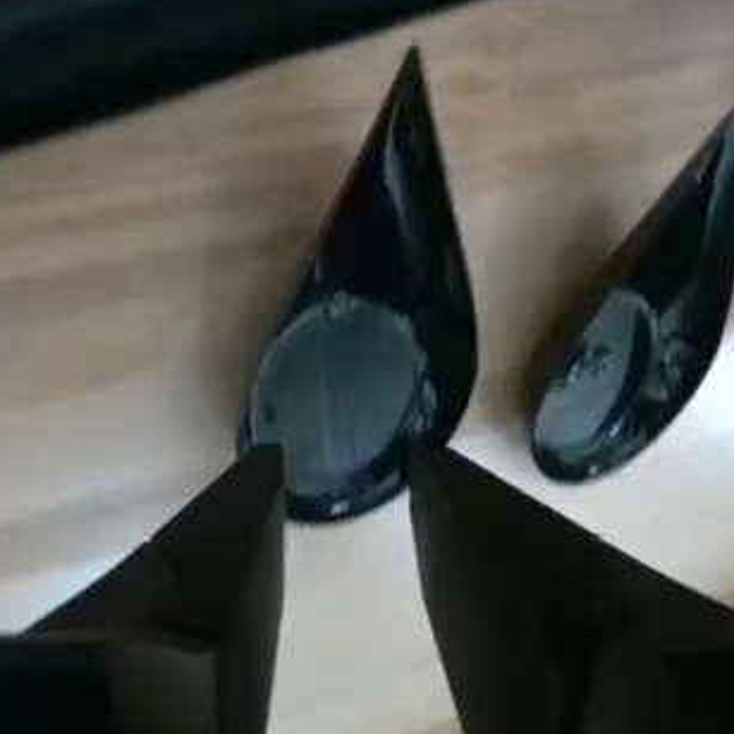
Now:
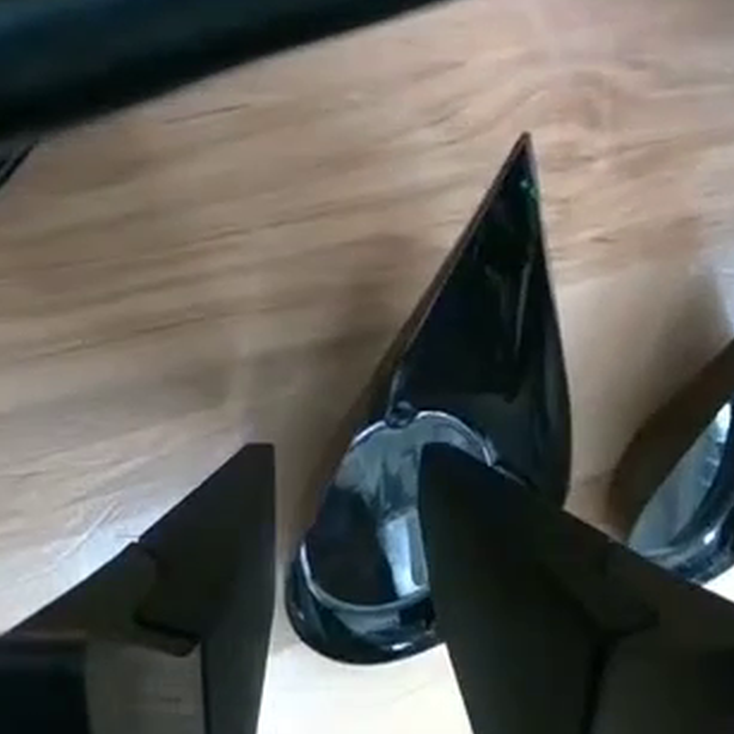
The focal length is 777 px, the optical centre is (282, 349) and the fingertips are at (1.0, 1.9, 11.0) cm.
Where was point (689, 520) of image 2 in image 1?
[595, 415]
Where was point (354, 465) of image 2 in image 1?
[285, 335]
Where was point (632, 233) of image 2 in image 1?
[529, 154]
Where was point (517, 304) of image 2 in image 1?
[416, 196]
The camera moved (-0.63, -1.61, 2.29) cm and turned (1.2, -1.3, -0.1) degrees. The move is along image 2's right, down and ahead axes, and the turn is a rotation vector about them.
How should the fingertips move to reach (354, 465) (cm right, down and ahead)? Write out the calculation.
Match in image 1: (285, 335)
Lens distortion: small
Without the rotation = (285, 335) rotated by (-1.2, 1.3, 0.1) degrees = (303, 351)
Parallax in y = 351 − 465 = -114 px
Pixels from centre = 351 − 349 = 2 px
Depth = (focal length × move down − pixels from centre × move ahead) / parallax = (777 × (-1.61) − 2 × 2.29) / (-114) = (-1250.97 − 4.58) / (-114) = -1255.55 / (-114) = 11.0 cm
Right of the camera = (x − centre x) × depth / focal length = (354 − 282) × 11.0 / 777 = 1.0 cm
Down from the camera = (y − centre y) × depth / focal length = (465 − 349) × 11.0 / 777 = 1.6 cm
Offset = (right, down, depth) − fingertips = (1.0, 1.6, 11.0) − (1.0, 1.9, 11.0) = (0.0, -0.3, 0.0) cm
Is that point where the fingertips would close? yes
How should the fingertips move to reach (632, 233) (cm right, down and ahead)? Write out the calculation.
Match in image 1: (529, 154)
Lens distortion: small
Without the rotation = (529, 154) rotated by (-1.2, 1.3, 0.1) degrees = (548, 170)
Parallax in x = 548 − 632 = -84 px
Pixels from centre = 548 − 282 = 266 px
Depth = (focal length × move right − pixels from centre × move ahead) / parallax = (777 × (-0.63) − 266 × 2.29) / (-84) = (-489.51 − 609.14) / (-84) = -1098.65 / (-84) = 13.1 cm
Right of the camera = (x − centre x) × depth / focal length = (632 − 282) × 13.1 / 777 = 5.9 cm
Down from the camera = (y − centre y) × depth / focal length = (233 − 349) × 13.1 / 777 = -2.0 cm
Offset = (right, down, depth) − fingertips = (5.9, -2.0, 13.1) − (1.0, 1.9, 11.0) = (4.9, -3.9, 2.1) cm
Is that point where the fingertips would close? no
